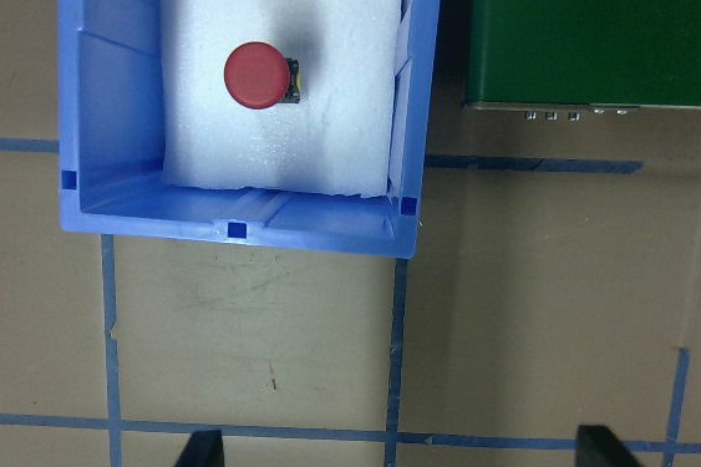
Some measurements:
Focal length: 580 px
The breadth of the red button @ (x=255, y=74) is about 0.037 m.
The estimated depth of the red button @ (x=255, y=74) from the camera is 0.334 m.
